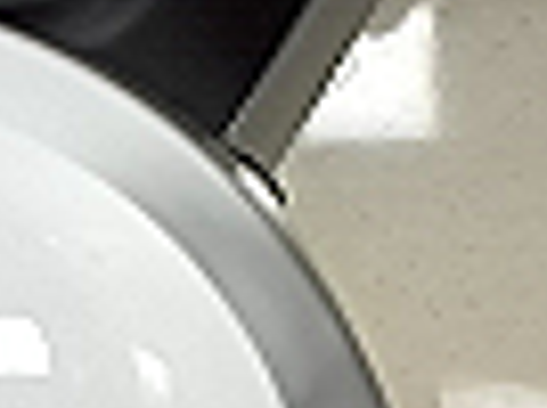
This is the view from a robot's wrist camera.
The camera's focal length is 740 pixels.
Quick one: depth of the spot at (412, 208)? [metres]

About 0.754 m.

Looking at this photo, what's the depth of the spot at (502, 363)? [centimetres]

About 78.1 cm.

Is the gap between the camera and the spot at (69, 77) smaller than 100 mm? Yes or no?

No.

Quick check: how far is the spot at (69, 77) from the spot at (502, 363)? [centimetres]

About 72.7 cm.

